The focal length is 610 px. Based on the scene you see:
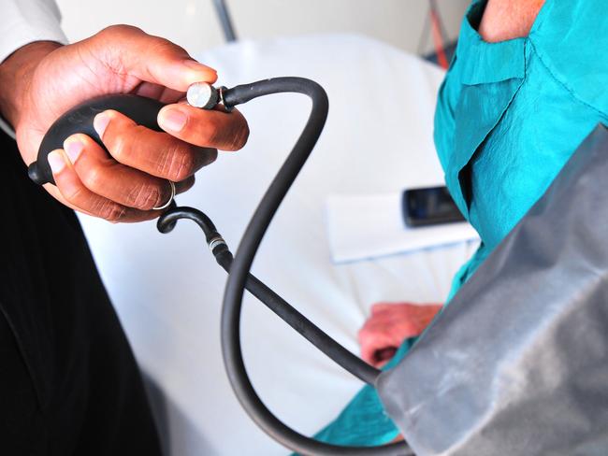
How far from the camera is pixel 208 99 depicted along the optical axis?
1.29 feet

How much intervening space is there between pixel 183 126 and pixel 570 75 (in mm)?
242

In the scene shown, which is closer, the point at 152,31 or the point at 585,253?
the point at 585,253

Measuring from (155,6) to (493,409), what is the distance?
0.69 m

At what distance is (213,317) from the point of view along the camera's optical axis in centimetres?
81

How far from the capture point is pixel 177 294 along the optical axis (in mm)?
826

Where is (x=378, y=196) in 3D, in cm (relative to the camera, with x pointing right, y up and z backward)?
(12, 5, -100)

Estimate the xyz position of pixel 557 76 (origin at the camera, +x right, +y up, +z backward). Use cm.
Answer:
(15, 9, -37)

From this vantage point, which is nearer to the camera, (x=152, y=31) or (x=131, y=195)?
(x=131, y=195)

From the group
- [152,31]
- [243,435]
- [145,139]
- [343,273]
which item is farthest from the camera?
[343,273]

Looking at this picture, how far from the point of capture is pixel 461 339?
1.04 feet

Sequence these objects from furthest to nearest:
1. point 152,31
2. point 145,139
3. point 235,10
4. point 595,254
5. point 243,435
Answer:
1. point 235,10
2. point 243,435
3. point 152,31
4. point 145,139
5. point 595,254

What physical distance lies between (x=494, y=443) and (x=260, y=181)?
0.69m

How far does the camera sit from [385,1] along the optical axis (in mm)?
2104

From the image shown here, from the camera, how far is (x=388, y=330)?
77 centimetres

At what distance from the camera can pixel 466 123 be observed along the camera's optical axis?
1.52ft

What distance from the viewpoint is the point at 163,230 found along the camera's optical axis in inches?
18.4

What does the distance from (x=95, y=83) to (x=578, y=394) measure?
410 mm

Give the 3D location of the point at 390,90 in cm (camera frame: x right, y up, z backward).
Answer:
(17, 26, -116)

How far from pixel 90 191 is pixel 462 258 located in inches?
25.8

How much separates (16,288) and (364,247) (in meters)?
0.53

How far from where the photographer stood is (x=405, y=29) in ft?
7.29

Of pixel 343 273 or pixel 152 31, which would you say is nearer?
pixel 152 31
